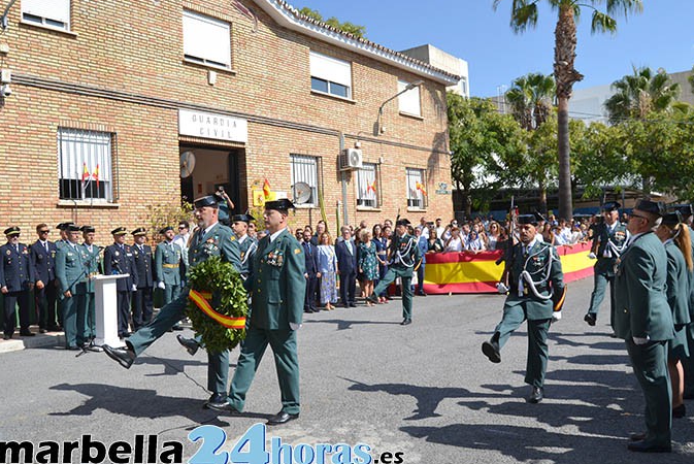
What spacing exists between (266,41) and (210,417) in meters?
13.9

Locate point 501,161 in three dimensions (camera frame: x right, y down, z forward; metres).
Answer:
(8.15, -3.73, 31.94)

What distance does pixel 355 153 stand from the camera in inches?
766

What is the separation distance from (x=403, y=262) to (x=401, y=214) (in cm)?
1006

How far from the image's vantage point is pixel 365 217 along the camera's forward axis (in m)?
20.3

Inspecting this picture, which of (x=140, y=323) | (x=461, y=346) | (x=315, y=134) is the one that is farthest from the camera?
(x=315, y=134)

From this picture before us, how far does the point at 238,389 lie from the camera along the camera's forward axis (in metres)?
5.55

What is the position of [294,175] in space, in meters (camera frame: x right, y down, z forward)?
(-1.59, -1.70, 18.20)

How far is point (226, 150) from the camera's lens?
16.5 m

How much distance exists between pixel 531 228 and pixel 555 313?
0.92 metres

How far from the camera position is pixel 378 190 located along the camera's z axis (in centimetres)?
2102

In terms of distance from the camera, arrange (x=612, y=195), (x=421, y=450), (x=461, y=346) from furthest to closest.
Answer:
(x=612, y=195), (x=461, y=346), (x=421, y=450)

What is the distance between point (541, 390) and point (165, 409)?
12.2ft

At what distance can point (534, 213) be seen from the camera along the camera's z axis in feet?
23.0

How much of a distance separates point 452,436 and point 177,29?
13141 millimetres

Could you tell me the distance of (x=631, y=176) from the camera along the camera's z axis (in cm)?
3241

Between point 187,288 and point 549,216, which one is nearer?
point 187,288

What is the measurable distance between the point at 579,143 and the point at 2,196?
28.3 m

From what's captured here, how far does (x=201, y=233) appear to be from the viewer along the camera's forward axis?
6.19 meters

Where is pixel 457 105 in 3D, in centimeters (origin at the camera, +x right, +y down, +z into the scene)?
(515, -590, 2826)

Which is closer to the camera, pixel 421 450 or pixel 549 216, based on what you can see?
pixel 421 450

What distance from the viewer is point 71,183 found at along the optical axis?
12.7 meters
